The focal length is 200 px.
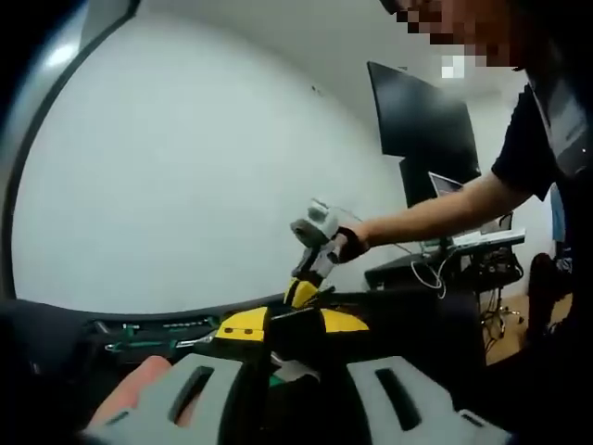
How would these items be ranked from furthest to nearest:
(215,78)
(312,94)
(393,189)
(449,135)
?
(393,189) → (312,94) → (215,78) → (449,135)

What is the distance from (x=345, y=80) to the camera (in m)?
1.54

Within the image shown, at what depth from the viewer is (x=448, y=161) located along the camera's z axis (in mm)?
587

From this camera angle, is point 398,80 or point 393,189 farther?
point 393,189

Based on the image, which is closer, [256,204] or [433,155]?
[433,155]

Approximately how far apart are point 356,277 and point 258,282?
0.74m

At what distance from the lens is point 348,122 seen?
66.16 inches

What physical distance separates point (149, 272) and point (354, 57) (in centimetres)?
205.3

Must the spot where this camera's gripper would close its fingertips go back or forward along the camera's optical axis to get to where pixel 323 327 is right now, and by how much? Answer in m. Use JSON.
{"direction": "back", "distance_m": 0.044}

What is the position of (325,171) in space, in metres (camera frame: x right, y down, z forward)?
(0.159, -0.318, 1.202)

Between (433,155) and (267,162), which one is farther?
(267,162)

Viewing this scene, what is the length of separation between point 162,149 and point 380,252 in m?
1.62

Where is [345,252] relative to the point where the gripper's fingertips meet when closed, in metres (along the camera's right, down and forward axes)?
(0.094, 0.013, 0.268)

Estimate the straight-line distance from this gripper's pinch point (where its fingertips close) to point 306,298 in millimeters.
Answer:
196

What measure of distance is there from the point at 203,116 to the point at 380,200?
1568 mm

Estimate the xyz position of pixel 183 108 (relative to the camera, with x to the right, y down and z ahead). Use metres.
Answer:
(-0.486, -0.469, 0.611)

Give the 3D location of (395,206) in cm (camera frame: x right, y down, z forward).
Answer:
(104.9, -16.8, 198.9)

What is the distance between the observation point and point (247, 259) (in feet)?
2.34

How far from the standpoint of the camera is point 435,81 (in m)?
1.34

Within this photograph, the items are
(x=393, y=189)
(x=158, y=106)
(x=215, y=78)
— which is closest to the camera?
(x=158, y=106)

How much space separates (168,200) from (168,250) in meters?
0.16

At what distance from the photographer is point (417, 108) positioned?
558mm

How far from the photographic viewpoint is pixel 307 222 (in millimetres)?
349

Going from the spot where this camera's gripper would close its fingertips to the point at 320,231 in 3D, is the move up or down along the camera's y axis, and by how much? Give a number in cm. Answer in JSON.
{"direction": "up", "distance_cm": 3.3}

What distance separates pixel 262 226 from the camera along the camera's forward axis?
0.79 meters

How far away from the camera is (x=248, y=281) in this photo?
2.271 ft
